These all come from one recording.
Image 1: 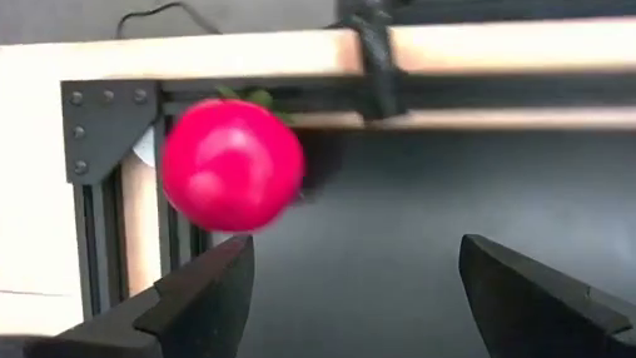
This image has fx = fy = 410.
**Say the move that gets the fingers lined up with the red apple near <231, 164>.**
5.3cm to the left, 0.2cm up

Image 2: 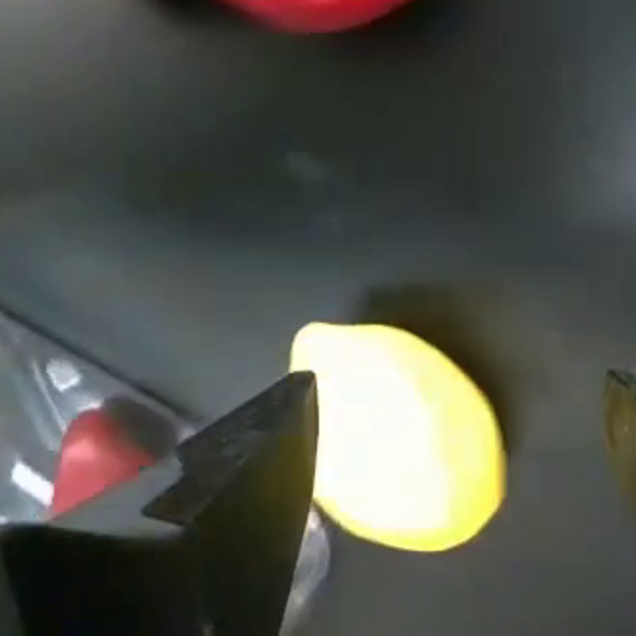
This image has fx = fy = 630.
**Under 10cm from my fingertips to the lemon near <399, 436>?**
Yes

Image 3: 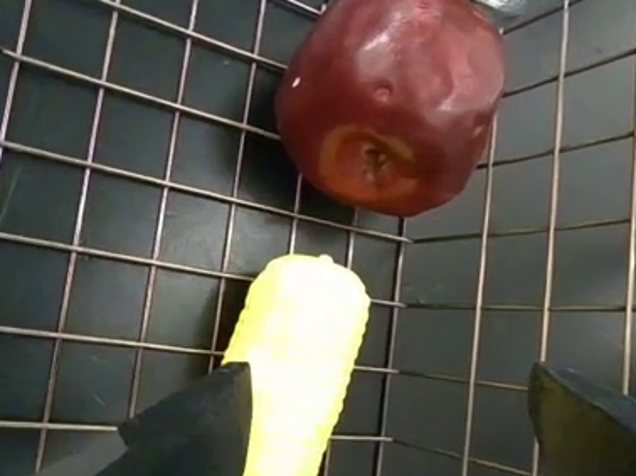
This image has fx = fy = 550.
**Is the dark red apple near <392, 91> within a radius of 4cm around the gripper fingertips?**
No

